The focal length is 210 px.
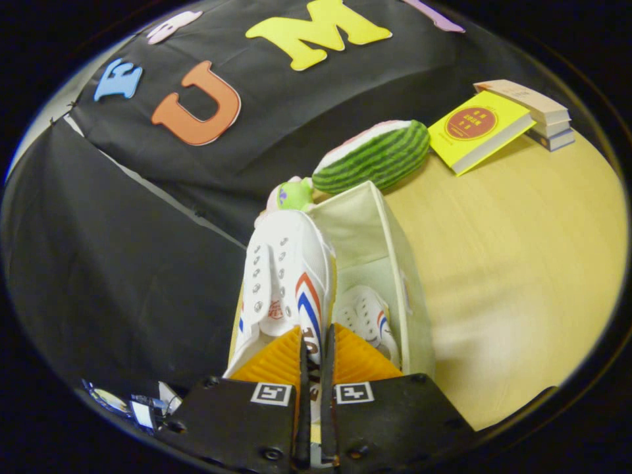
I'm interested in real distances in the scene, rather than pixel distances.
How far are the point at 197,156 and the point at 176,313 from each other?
68.5cm

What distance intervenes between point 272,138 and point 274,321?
0.649 metres

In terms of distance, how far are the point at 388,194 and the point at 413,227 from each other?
0.433 ft

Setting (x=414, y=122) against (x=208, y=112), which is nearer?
(x=414, y=122)

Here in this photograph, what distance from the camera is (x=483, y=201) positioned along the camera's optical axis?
28.9 centimetres

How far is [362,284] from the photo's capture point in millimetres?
343

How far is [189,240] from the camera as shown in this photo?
802 millimetres

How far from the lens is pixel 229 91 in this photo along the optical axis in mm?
462

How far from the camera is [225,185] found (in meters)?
0.746

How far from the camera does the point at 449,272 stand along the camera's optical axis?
10.65 inches

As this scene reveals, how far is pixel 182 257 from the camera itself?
74.4cm

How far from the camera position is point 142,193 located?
660 millimetres

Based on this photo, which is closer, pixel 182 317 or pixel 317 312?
pixel 317 312

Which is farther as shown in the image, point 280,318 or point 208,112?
point 208,112

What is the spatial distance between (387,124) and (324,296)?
43.0cm

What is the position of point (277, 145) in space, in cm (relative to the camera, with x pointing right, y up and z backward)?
(-12.6, 34.6, -62.8)

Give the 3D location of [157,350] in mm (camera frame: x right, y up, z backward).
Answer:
(-573, -469, -482)
